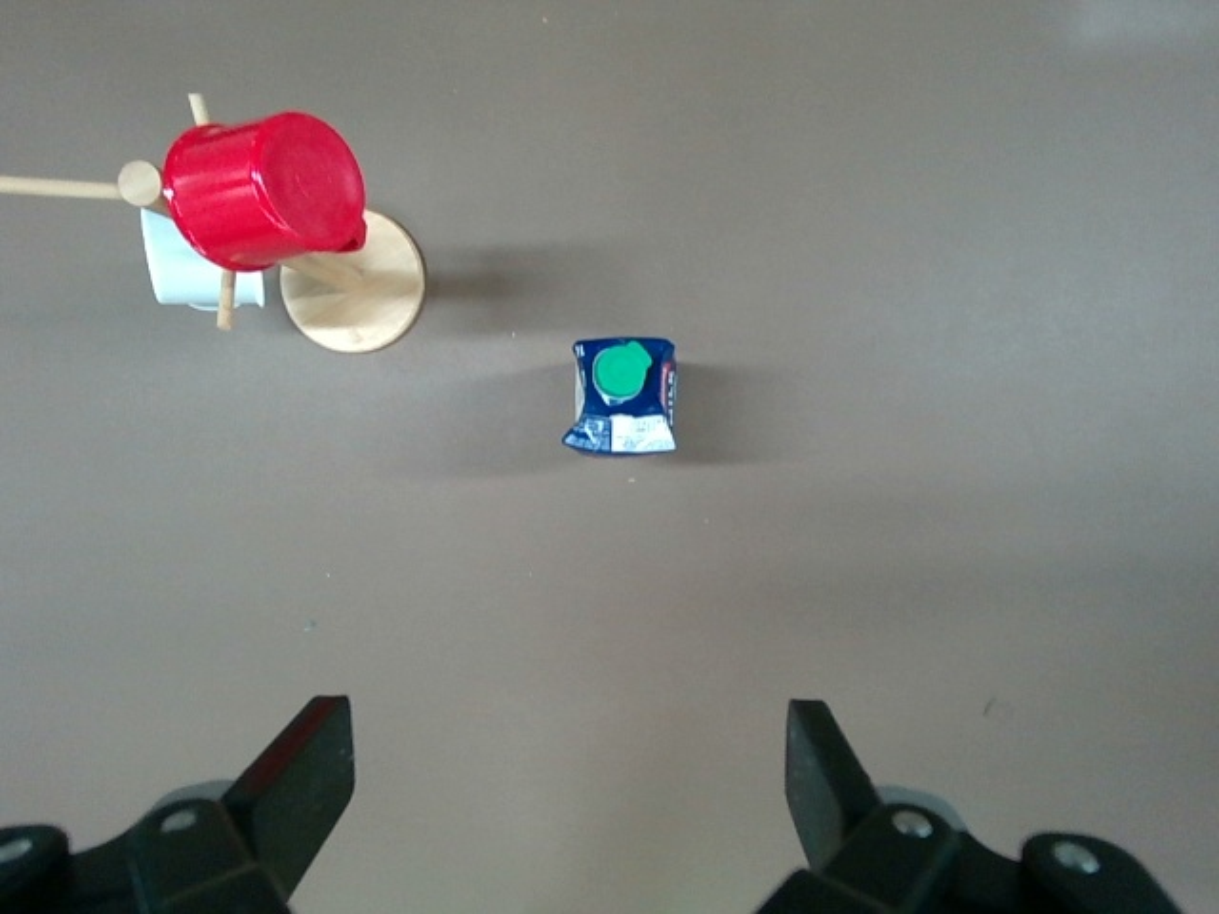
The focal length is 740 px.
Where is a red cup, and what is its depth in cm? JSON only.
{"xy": [263, 191], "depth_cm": 35.3}
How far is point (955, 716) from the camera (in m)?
0.67
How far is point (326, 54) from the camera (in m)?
0.63
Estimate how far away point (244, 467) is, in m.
0.67
